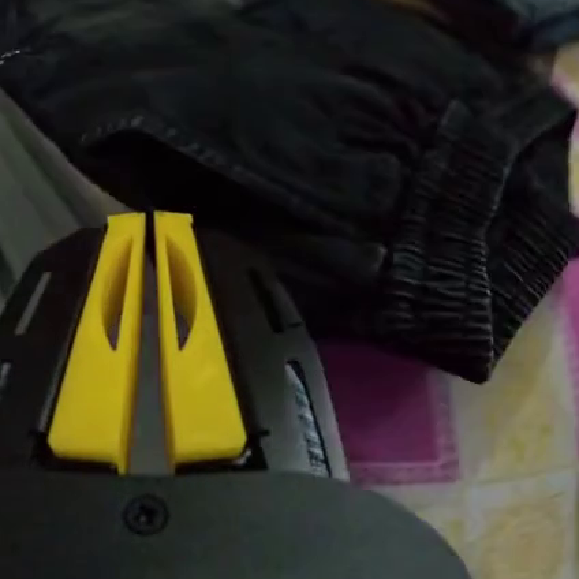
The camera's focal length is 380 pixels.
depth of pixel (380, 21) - 16.2 inches.
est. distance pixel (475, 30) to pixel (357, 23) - 6.5 inches.
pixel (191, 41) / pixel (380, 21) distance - 9.4 inches.
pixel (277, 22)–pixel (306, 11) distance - 2.0 inches.
